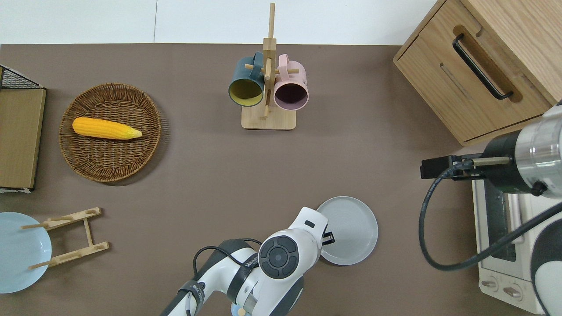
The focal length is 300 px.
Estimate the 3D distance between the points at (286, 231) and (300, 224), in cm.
10.7
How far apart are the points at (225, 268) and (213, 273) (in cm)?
2.3
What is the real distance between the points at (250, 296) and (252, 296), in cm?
0.4
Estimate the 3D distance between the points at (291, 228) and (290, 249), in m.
0.143
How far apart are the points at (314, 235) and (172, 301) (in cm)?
29.4
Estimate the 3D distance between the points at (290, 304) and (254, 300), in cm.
6.4
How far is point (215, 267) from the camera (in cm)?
55.1
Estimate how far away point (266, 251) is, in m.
0.513
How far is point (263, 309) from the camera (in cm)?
52.6
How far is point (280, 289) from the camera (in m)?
0.514
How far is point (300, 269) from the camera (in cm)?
51.3
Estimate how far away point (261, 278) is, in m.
0.517
